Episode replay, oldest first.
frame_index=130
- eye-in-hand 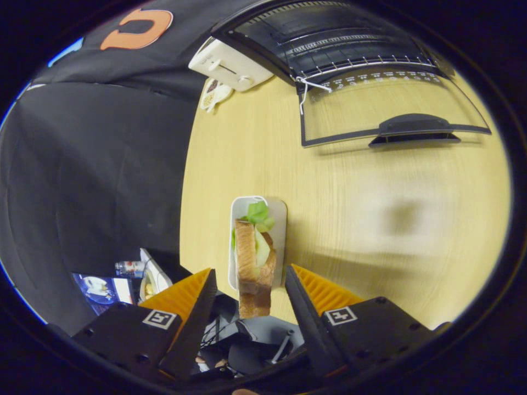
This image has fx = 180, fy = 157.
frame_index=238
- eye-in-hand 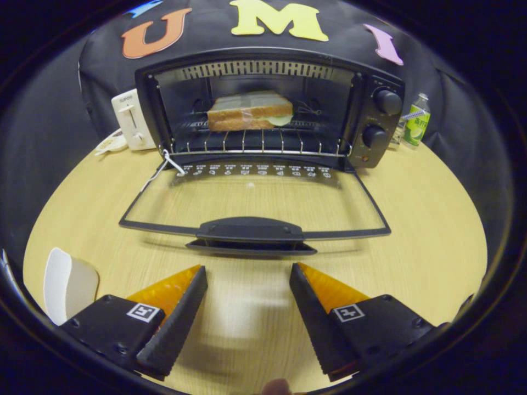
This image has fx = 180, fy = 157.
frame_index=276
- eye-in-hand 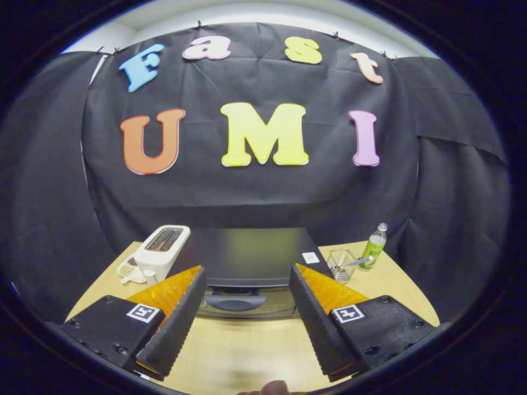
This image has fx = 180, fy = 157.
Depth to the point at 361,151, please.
27.5 inches
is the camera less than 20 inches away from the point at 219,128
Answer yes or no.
No
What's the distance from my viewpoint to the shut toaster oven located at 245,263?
12.4 inches
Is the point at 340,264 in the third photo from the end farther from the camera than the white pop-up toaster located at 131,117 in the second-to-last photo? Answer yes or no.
No
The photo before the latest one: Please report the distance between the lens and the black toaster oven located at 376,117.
6.8 inches
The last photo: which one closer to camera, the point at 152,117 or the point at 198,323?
The point at 198,323
